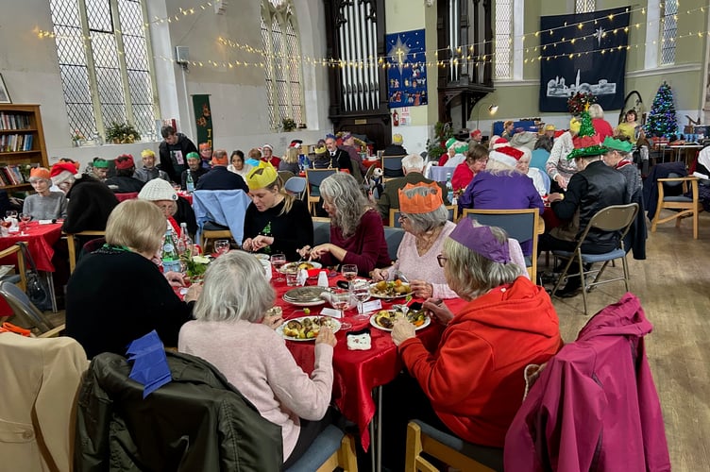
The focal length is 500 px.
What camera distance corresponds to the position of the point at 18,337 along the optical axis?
140 centimetres

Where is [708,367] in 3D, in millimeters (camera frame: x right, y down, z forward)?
(2196, 818, 3102)

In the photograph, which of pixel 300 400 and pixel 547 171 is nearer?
pixel 300 400

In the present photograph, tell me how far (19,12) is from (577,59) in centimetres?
1253

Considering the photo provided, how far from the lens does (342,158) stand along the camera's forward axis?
25.9 ft

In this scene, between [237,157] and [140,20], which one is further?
[140,20]

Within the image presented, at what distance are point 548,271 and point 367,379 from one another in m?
3.84

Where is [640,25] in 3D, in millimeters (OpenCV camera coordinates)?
(7117, -5258, 12445)

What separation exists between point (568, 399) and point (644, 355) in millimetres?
408

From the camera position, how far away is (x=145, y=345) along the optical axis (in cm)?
122

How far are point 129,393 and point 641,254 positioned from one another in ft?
14.6

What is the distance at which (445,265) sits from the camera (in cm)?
179

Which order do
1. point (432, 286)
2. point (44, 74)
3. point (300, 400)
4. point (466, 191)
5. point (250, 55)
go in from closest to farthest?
point (300, 400), point (432, 286), point (466, 191), point (44, 74), point (250, 55)

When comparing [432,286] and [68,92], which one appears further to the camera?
[68,92]

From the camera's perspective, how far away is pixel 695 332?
3.60 meters

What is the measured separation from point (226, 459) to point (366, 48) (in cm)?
1155

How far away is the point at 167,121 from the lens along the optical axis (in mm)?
8680

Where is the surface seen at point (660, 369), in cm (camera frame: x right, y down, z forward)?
(189, 83, 309)

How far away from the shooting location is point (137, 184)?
5.57m

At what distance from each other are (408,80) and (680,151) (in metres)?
5.69

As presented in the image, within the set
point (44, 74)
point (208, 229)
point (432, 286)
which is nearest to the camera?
point (432, 286)

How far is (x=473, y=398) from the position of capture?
1567 millimetres

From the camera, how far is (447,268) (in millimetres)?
1771
